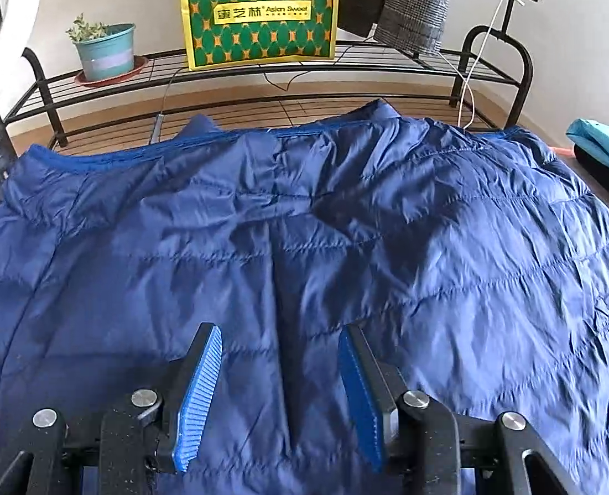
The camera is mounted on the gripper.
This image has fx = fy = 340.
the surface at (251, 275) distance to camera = 0.17 metres
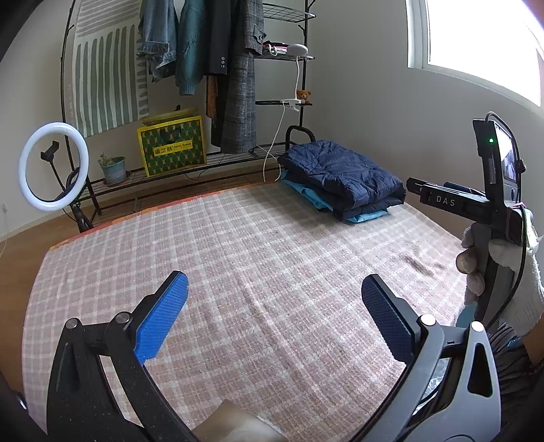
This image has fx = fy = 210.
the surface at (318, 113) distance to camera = 1.59 metres
